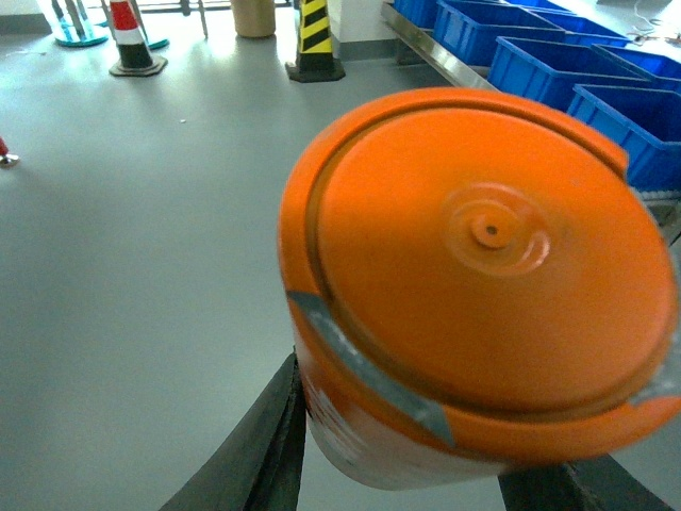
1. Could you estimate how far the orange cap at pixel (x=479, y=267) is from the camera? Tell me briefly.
About 0.074 m.
